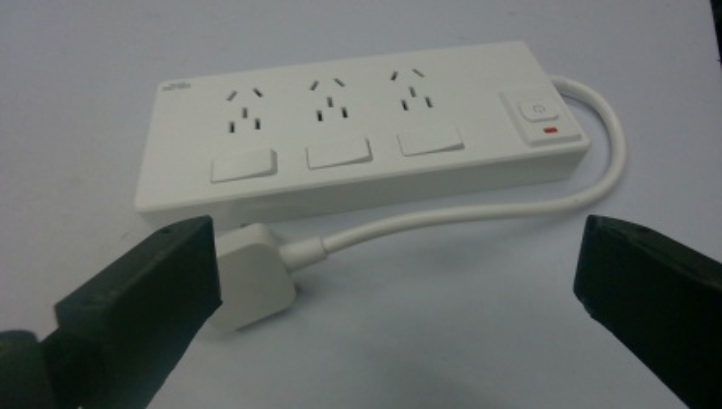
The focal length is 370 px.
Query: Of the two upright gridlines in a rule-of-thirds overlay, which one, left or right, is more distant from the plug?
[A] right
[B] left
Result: A
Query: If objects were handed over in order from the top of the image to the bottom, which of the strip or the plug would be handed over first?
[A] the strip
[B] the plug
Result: A
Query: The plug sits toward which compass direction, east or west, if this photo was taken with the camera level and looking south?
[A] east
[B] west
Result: A
